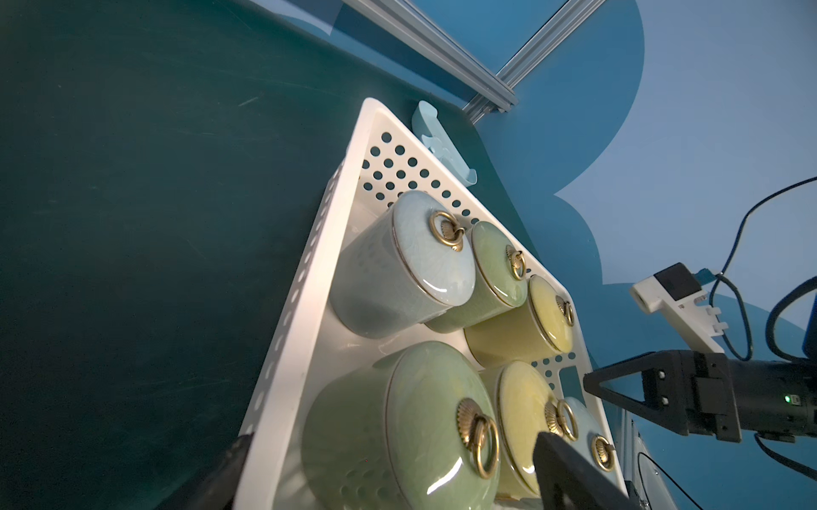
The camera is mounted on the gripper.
Input: Would you say the green canister near (500, 289) is left or right of the gripper?
Output: right
Input: Given the gripper's current pointing direction, how far ahead of the fingertips is the green canister near (500, 289)? Give it in cm.
Output: 13.3
